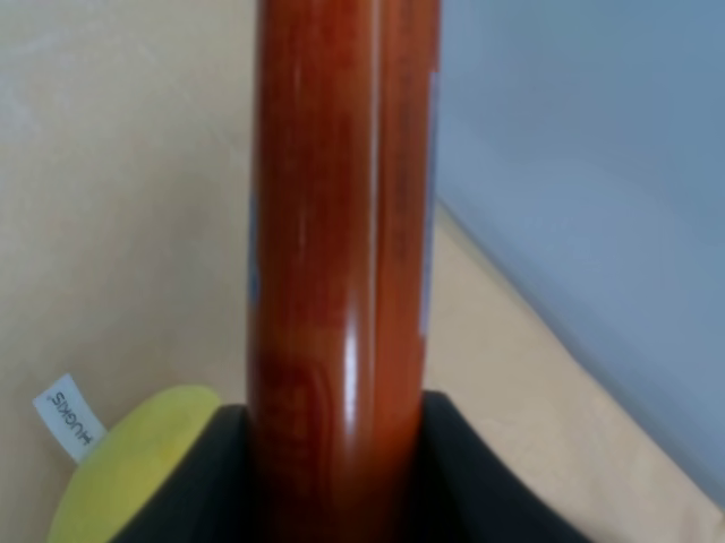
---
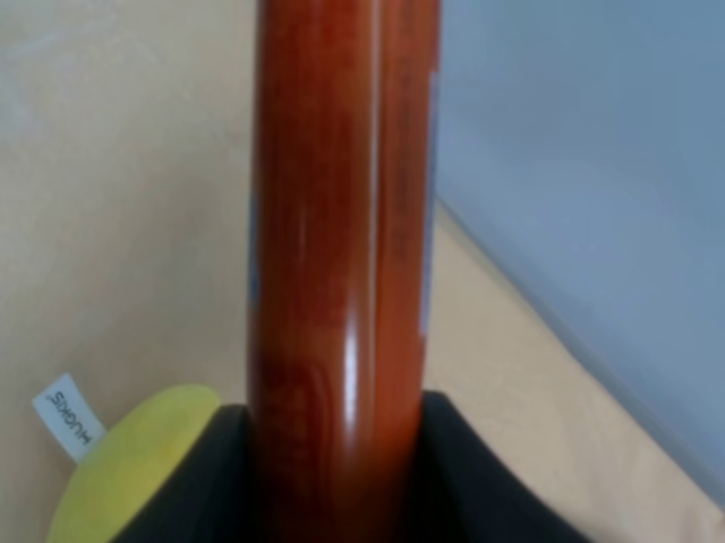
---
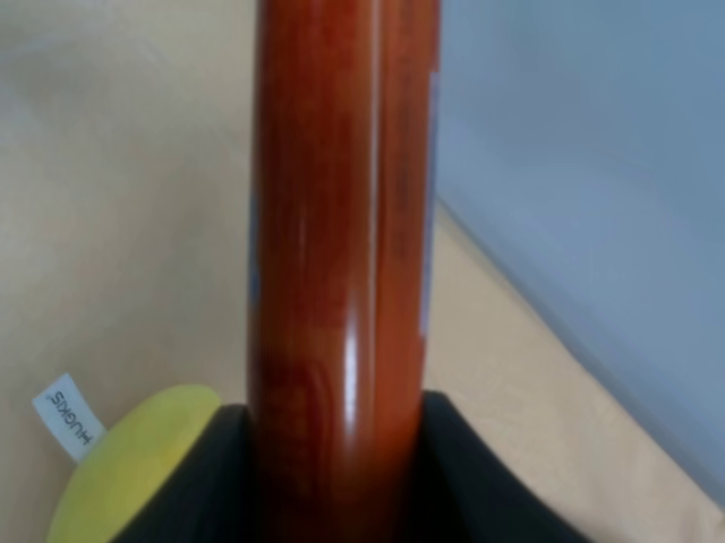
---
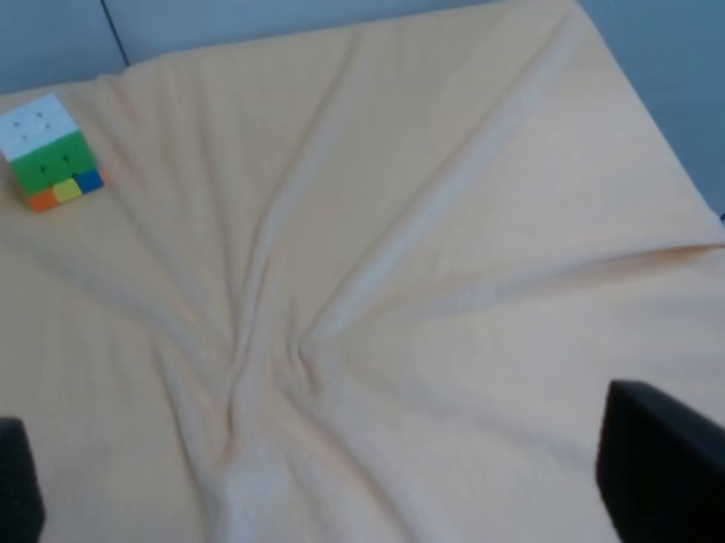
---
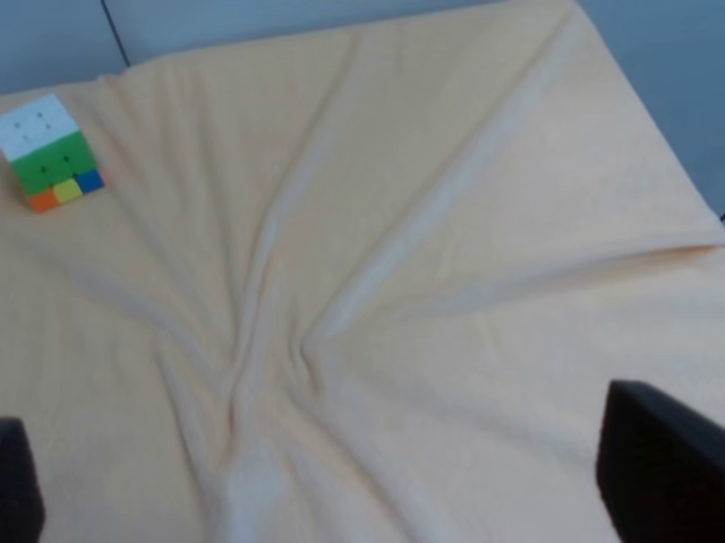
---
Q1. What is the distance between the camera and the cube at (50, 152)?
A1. 20 in

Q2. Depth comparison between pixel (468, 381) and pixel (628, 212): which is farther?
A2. pixel (628, 212)

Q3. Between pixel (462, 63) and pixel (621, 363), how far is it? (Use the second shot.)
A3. 9 in

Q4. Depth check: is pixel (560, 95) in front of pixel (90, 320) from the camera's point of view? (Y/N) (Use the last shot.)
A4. N

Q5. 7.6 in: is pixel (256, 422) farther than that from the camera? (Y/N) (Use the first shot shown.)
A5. N

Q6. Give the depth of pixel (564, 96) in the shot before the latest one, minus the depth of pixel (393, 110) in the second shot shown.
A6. 19 in

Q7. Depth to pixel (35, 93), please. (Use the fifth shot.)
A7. 25 in

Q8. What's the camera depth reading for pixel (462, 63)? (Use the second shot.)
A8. 17 in

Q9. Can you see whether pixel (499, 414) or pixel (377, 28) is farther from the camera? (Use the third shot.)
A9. pixel (499, 414)

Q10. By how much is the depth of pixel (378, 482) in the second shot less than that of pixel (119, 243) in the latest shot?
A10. 16 in

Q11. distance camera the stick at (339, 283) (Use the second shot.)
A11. 4 in

